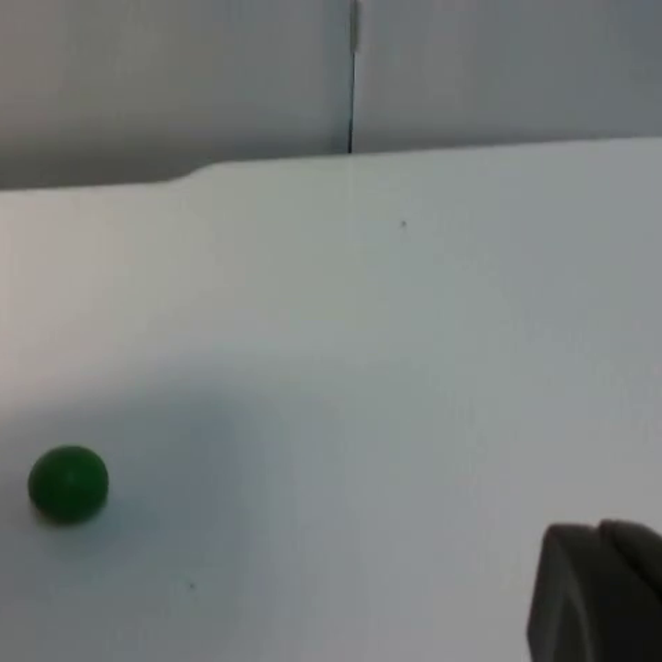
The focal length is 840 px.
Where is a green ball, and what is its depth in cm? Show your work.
Location: (68, 482)
Edges: (41, 511), (96, 456)
Size in the image = √((96 - 41)² + (511 - 456)²) = 78 px
Physical size ≈ 4.2 cm
Distance = focal length · physical size / size in the image = 840 · 4.2 / 78 = 45.2 cm
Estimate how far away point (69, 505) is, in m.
0.461
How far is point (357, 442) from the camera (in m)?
0.509
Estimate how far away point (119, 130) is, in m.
0.776
